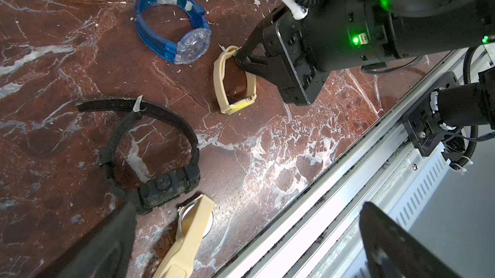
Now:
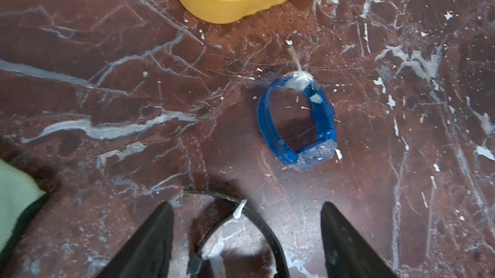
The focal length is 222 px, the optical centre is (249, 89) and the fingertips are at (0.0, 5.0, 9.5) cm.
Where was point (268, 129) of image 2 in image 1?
[152, 39]
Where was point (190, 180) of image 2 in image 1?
[85, 103]
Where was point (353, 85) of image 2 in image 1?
out of view
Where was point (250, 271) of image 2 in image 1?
[171, 160]
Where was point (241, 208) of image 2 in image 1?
[139, 102]
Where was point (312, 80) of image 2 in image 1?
out of view
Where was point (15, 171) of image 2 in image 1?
out of view
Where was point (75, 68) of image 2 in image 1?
out of view
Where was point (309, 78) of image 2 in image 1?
out of view
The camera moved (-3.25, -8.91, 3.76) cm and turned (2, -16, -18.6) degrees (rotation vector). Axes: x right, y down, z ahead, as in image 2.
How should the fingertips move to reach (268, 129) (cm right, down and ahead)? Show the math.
In image 1: (152, 39)
Lens distortion: small
Corrected for the turn = (152, 39) rotated by (-2, 16, 18.6) degrees = (237, 33)
Parallax in y = 33 - 129 = -96 px
Pixels from centre = 33 - 89 = -56 px
Depth = (focal length · move down - pixels from centre · move ahead) / parallax = (222 · (-8.91) - (-56) · 3.76) / (-96) = (-1978.02 - (-210.56)) / (-96) = -1767.46 / (-96) = 18.4 cm
Right of the camera ≈ 1.6 cm
Down from the camera ≈ 3.1 cm
From the fingertips = (right, down, depth) - fingertips = (1.6, 3.1, 18.4) - (0.0, 5.0, 9.5) = (1.6, -1.9, 8.9) cm
Would the fingertips close on that exact spot? no
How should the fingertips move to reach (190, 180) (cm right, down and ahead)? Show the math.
In image 1: (85, 103)
Lens distortion: small
Corrected for the turn = (85, 103) rotated by (-2, 16, 18.6) degrees = (168, 72)
Parallax in y = 72 - 180 = -108 px
Pixels from centre = 72 - 89 = -17 px
Depth = (focal length · move down - pixels from centre · move ahead) / parallax = (222 · (-8.91) - (-17) · 3.76) / (-108) = (-1978.02 - (-63.92)) / (-108) = -1914.1 / (-108) = 17.7 cm
Right of the camera ≈ -4.7 cm
Down from the camera ≈ 6.8 cm
From the fingertips = (right, down, depth) - fingertips = (-4.7, 6.8, 17.7) - (0.0, 5.0, 9.5) = (-4.7, 1.8, 8.2) cm
Would the fingertips close on that exact spot? no
